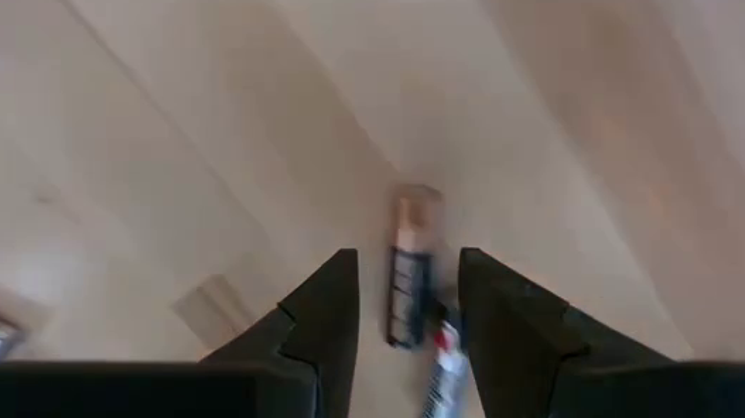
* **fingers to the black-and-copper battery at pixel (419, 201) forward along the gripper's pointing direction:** 0.028 m
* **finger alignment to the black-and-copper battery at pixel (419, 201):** Right 0.006 m, up 0.007 m
